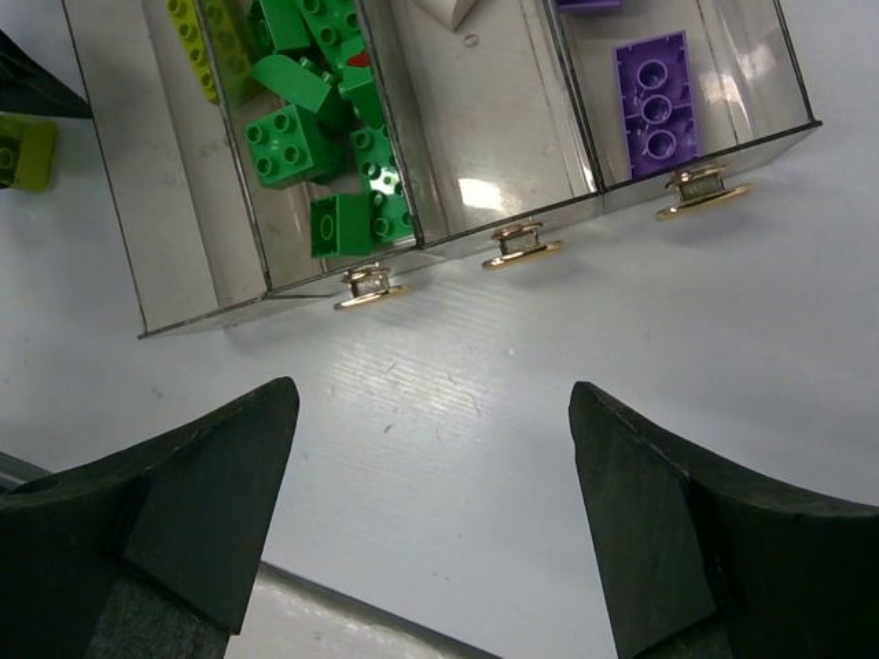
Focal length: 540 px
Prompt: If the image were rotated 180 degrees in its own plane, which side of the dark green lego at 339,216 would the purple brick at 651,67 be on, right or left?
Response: Left.

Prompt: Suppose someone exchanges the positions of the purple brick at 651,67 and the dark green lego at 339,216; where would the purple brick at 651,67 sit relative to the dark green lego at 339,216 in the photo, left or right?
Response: Left.

